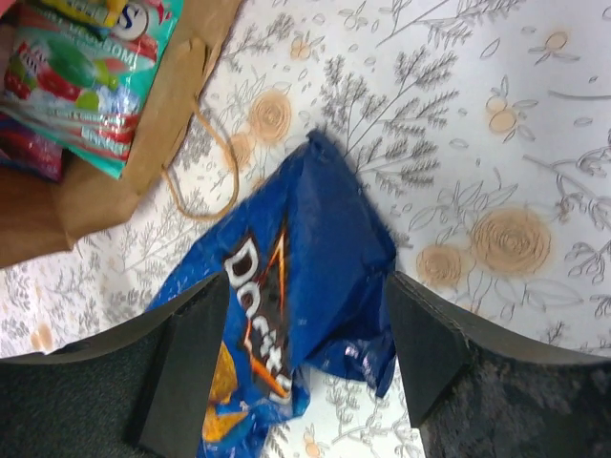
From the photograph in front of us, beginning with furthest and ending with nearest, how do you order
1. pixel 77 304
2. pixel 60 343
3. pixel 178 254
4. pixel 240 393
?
pixel 60 343, pixel 77 304, pixel 178 254, pixel 240 393

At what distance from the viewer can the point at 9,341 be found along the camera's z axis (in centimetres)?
61.5

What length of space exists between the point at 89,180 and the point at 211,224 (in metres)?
0.161

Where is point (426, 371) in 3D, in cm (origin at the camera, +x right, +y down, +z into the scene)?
(3.2, 3.7, 10.0)

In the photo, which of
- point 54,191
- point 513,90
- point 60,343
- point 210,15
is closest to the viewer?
point 513,90

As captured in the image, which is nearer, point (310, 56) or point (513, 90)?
point (513, 90)

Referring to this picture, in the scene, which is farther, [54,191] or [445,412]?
[54,191]

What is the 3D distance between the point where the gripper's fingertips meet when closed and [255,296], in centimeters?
9.4

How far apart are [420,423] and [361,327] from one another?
10.6cm

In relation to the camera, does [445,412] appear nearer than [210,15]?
Yes

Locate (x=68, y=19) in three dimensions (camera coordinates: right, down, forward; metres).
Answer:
(-0.199, -0.177, 0.305)

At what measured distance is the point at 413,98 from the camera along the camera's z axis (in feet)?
0.726

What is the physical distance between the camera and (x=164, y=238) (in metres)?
0.361

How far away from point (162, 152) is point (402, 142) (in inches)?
8.61

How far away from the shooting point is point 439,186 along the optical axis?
220 millimetres

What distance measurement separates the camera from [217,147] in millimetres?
310

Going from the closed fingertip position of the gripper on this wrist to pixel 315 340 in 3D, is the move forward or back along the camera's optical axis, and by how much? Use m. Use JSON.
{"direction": "forward", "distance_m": 0.056}

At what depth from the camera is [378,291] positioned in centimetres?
22.5

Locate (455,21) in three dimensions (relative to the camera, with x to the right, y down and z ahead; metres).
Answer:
(0.081, -0.117, 0.204)

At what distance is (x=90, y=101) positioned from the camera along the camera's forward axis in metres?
0.333

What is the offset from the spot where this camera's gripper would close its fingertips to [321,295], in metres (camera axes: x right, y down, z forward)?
(0.008, 0.016, 0.062)

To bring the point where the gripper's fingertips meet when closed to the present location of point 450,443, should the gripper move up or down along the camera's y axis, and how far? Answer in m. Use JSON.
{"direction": "down", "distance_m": 0.029}

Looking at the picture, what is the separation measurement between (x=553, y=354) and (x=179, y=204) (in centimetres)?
32.4

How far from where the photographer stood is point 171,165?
1.124 feet

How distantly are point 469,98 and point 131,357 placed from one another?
8.17 inches

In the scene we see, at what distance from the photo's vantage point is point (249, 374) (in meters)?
0.242

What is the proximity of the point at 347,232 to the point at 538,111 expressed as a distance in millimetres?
117
